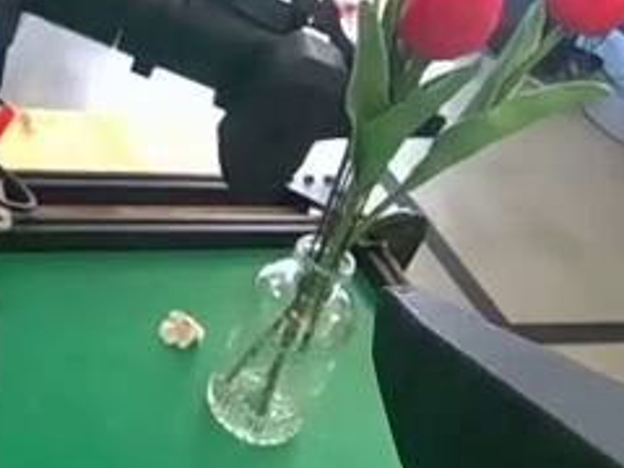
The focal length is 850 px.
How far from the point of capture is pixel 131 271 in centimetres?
60.3

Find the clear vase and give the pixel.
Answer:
(284, 352)

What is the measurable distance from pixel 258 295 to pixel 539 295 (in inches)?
78.97

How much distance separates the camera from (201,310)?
598mm

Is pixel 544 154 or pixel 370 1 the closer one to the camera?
pixel 370 1

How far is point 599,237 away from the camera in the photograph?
109.49 inches

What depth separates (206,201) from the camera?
2.241 feet

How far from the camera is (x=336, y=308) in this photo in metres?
0.486

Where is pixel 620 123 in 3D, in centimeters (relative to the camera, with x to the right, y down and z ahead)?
(114.9, -43.3, 355.8)

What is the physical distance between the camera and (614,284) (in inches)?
101.76

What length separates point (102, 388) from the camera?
510mm

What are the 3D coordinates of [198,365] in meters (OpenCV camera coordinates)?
(-0.076, 0.086, 0.557)

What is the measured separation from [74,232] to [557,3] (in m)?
0.346

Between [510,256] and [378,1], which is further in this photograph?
[510,256]

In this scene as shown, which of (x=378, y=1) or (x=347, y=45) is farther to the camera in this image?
(x=347, y=45)

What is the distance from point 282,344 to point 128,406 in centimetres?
10.3

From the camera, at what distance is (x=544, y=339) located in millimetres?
2260

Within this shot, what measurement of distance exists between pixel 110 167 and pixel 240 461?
0.277 metres
